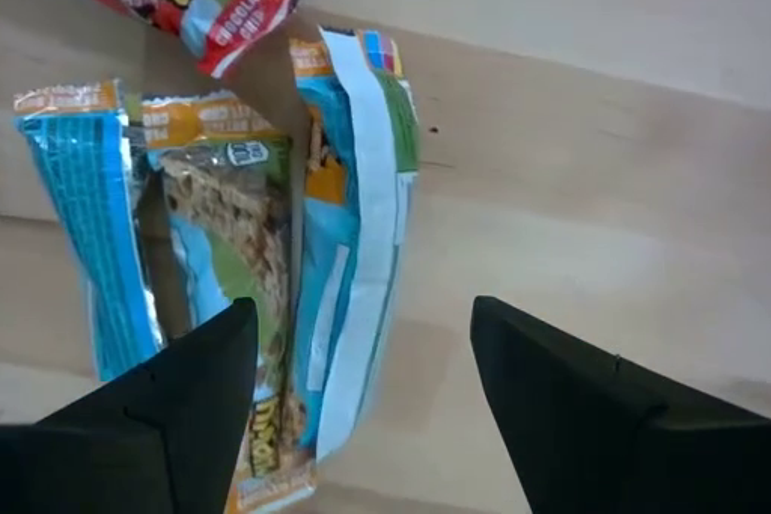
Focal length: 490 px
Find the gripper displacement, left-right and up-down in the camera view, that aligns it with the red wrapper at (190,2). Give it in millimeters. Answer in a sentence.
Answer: Getting the TCP in line with the red wrapper at (190,2) takes 43 millimeters left and 68 millimeters up.
